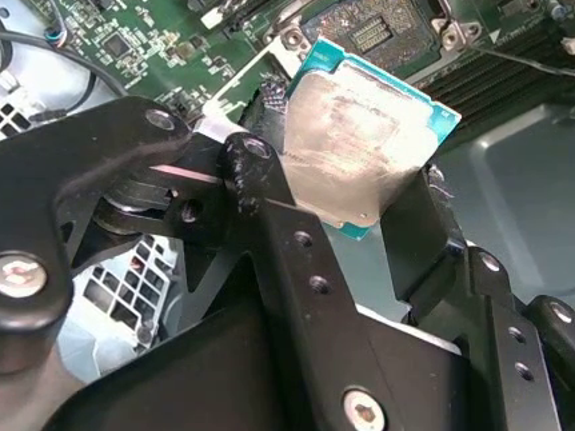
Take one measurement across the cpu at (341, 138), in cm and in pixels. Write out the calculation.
Physical span ≈ 3.9 cm
Opposite edges: (286, 106), (408, 177)
Span in the image = √((408 - 286)² + (177 - 106)²) = 141 px
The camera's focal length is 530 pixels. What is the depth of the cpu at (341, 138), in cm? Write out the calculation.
Depth = focal length × physical span / span in the image = 530 × 3.9 / 141 = 14.7 cm
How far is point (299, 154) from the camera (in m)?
0.141
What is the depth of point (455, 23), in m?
0.277
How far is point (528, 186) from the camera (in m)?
0.277
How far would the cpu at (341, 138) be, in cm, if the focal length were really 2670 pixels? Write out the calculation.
Depth = focal length × physical span / span in the image = 2670 × 3.9 / 141 = 73.9 cm
